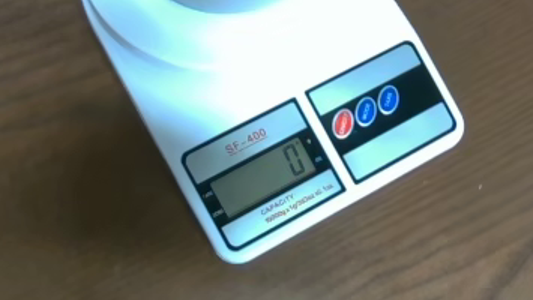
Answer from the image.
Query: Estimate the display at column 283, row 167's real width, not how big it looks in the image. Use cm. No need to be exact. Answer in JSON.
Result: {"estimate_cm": 2}
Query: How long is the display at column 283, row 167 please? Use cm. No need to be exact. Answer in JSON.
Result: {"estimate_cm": 5}
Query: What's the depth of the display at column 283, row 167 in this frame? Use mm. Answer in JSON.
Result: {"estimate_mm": 249}
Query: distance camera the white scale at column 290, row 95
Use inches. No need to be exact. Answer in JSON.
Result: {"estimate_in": 10}
